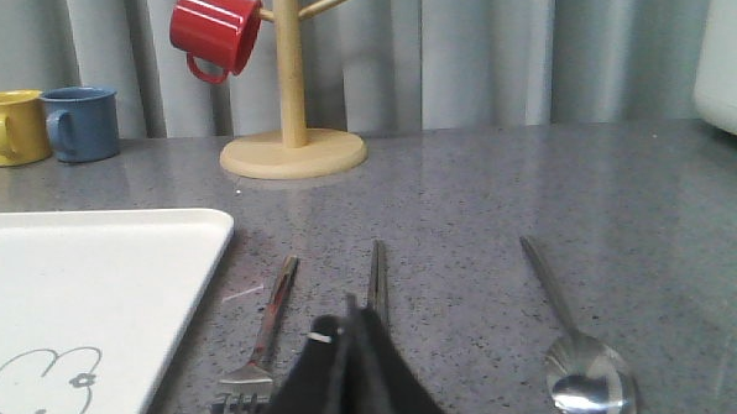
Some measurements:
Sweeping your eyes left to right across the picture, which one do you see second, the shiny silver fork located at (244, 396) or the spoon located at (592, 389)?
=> The spoon
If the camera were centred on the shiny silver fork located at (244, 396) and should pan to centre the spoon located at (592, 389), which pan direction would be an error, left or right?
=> Left
